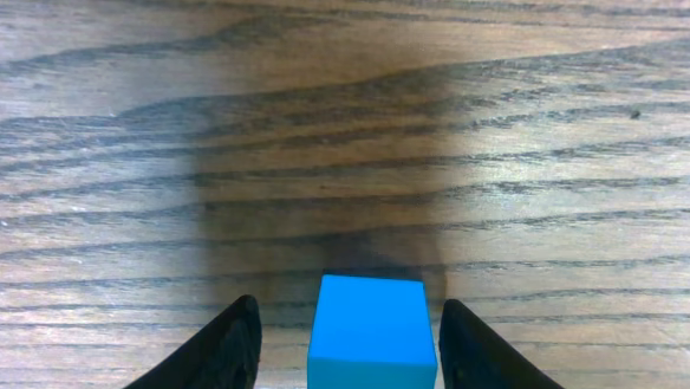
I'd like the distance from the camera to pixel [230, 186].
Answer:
90 millimeters
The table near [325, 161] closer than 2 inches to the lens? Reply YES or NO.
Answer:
NO
